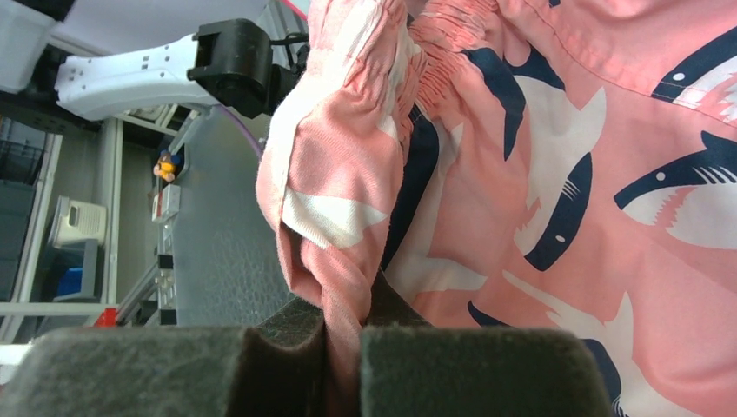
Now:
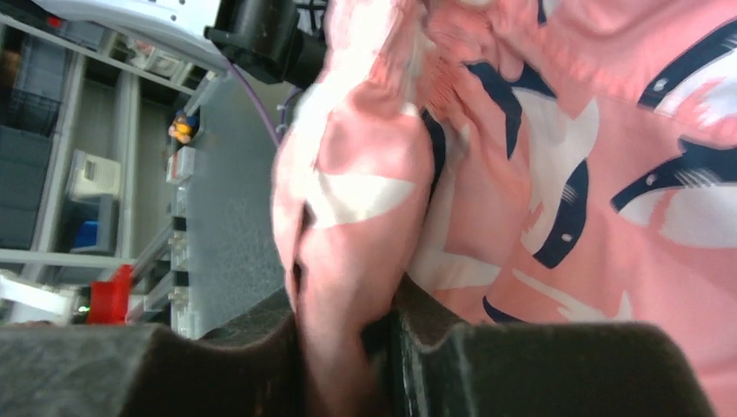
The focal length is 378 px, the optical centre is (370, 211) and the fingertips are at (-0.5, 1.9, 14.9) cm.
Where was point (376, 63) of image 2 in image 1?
[353, 68]
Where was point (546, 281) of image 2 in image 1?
[536, 284]
